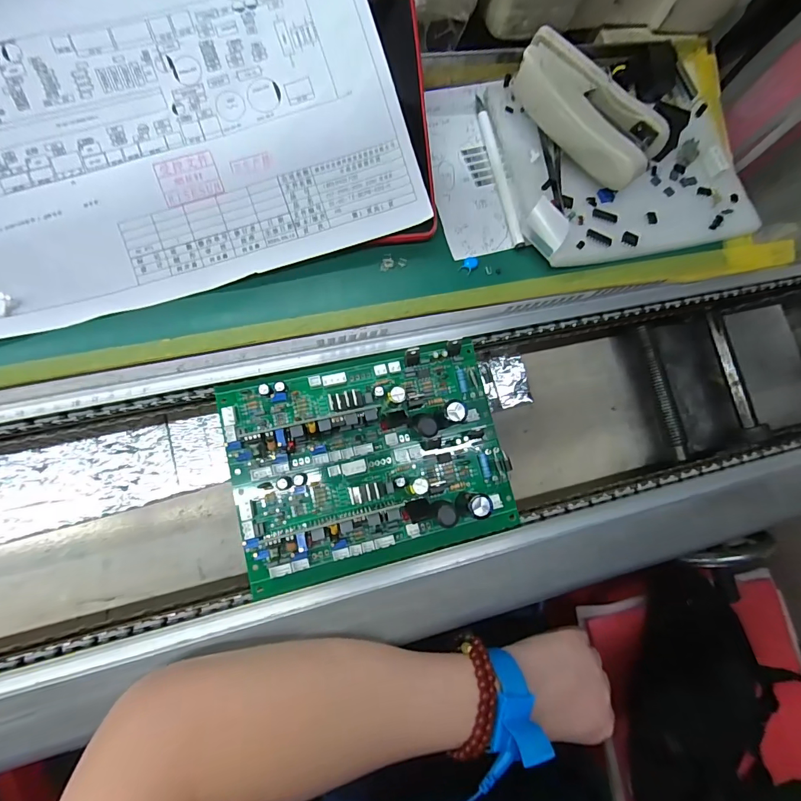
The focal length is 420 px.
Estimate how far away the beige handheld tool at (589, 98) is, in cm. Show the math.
Edge pixels: (523, 51), (656, 156)
Actual size across the view: about 12.1 cm
Apparent size = sqrt((656 - 523)^2 + (156 - 51)^2) = 169 px
Depth = focal length * actual size / apparent size = 420 * 12.1 / 169 = 30.1 cm
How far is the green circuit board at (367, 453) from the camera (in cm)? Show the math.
Edge pixels: (232, 494), (497, 440)
Actual size across the view: about 17.2 cm
Apparent size = sqrt((497 - 232)^2 + (494 - 440)^2) = 270 px
Depth = focal length * actual size / apparent size = 420 * 17.2 / 270 = 26.8 cm
